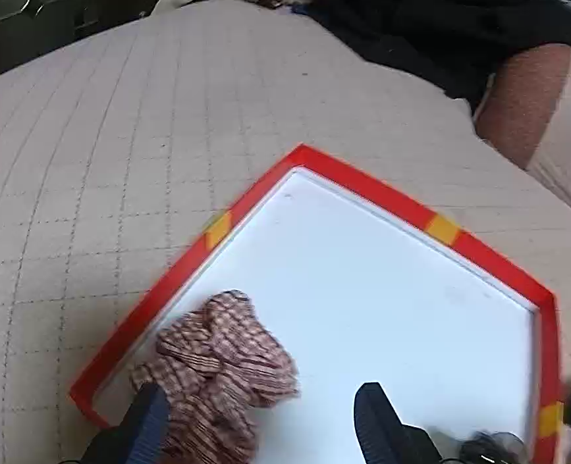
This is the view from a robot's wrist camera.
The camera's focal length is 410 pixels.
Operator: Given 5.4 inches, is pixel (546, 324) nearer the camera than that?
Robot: no
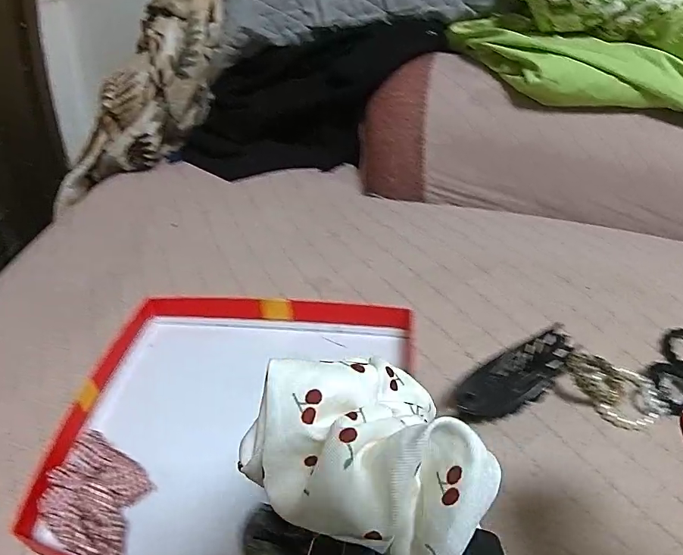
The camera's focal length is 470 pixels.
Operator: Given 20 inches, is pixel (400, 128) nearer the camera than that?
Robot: no
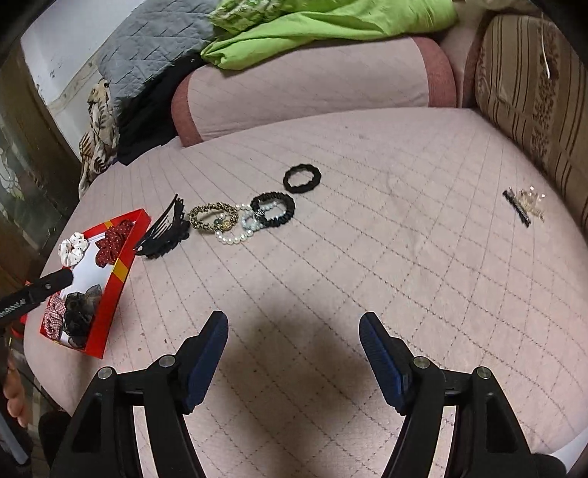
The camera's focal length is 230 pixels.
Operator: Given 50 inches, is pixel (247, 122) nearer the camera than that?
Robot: yes
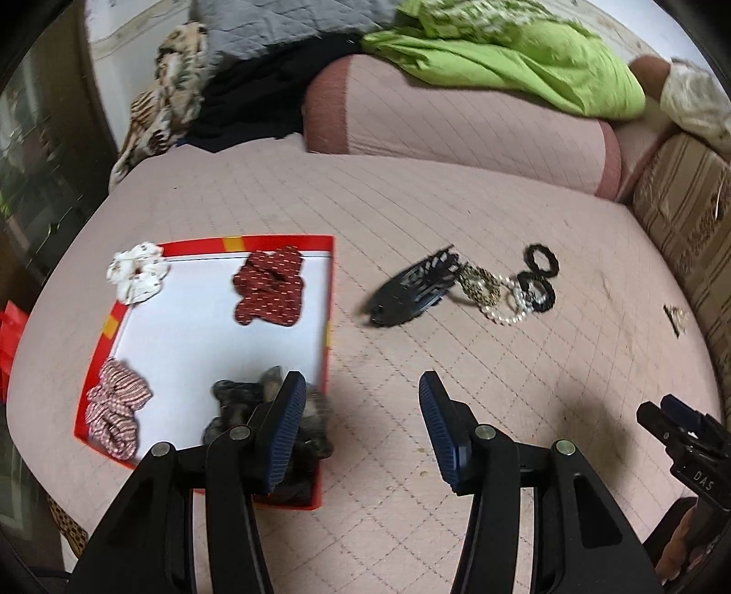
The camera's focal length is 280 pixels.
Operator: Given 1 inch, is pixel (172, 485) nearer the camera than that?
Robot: no
